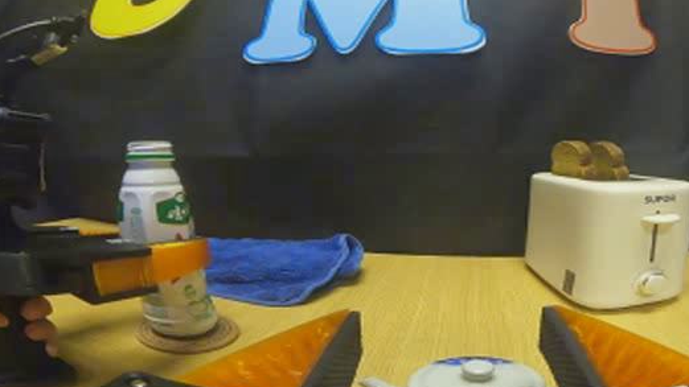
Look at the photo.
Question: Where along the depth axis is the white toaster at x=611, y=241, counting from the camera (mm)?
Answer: 321 mm

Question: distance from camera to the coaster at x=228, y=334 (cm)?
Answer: 31.2 cm

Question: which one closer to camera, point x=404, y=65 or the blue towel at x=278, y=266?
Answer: the blue towel at x=278, y=266

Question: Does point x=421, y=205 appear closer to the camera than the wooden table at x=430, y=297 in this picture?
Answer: no

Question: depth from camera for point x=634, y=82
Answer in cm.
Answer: 48.4 cm

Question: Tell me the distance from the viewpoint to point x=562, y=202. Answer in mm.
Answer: 397 mm

